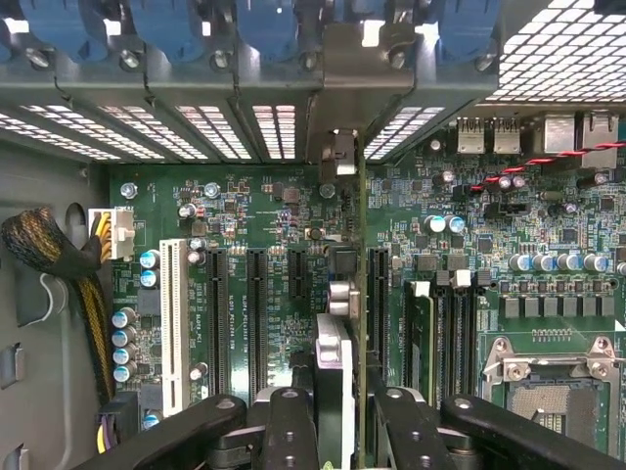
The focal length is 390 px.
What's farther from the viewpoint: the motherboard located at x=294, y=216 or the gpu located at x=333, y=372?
The motherboard
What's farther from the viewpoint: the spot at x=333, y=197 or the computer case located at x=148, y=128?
The spot at x=333, y=197
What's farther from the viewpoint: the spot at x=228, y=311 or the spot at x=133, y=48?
The spot at x=228, y=311
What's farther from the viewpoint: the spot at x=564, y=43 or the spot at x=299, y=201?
The spot at x=299, y=201
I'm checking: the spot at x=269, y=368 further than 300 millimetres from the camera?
No
